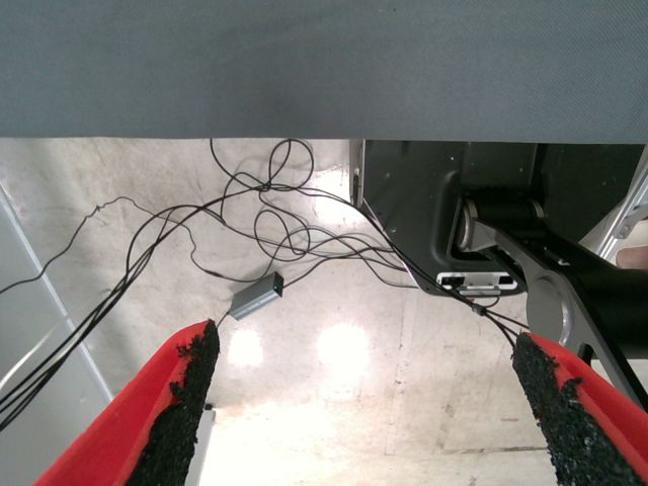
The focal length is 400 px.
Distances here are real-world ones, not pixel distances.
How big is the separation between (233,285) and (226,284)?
2.6cm

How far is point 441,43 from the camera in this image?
7.47 inches

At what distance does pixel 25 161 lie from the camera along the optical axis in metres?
1.155

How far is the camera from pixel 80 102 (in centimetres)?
20.2

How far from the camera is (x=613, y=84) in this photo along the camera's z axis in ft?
0.667

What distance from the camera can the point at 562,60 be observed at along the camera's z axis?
0.642ft

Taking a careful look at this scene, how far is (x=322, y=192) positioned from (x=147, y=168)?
1.743ft

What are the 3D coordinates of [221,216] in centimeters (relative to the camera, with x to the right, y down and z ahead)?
(-34.2, -9.6, 123.0)

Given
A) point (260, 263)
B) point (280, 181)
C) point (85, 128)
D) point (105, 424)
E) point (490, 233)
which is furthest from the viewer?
point (260, 263)

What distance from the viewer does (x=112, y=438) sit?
0.062 meters

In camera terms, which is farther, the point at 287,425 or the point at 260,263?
the point at 287,425

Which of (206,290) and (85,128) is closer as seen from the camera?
(85,128)

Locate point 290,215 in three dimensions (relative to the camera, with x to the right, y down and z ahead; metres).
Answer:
(-0.132, -0.103, 1.281)

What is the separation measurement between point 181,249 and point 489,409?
166.9cm

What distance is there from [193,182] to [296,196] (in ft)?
1.033

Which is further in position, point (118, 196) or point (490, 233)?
point (118, 196)

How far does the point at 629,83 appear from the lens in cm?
20.3

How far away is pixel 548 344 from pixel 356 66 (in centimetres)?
16.0

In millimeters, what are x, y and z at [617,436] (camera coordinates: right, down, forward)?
(47, 31, 64)

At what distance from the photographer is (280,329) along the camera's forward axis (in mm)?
1605

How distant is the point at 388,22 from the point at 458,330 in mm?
1584

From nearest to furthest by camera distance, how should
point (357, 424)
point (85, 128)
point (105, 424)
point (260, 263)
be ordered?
point (105, 424), point (85, 128), point (260, 263), point (357, 424)

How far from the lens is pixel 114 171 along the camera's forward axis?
1178 mm
